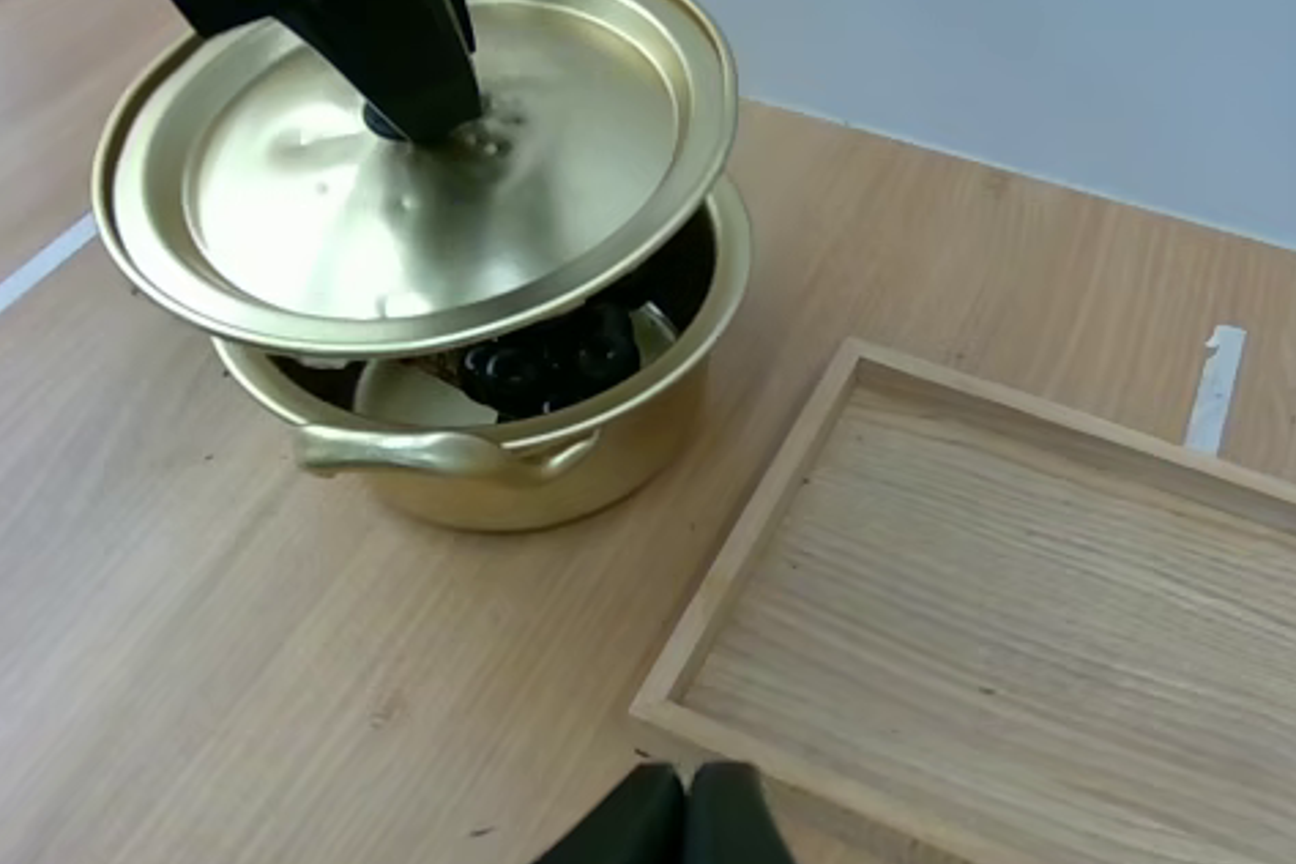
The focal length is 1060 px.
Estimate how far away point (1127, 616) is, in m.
0.33
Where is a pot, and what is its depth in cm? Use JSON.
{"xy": [540, 471], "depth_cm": 29.5}
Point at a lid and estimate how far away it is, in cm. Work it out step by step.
Location: (296, 231)
Endpoints: (122, 266), (726, 48)
Size in the image = √((726 − 122)² + (266 − 48)²) = 642 px
True size ≈ 16.8 cm
Depth = focal length × true size / size in the image = 1060 × 16.8 / 642 = 27.7 cm
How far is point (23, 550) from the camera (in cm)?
34.2
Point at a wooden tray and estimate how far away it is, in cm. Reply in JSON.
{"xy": [1286, 745], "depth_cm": 30.7}
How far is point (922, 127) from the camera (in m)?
0.47
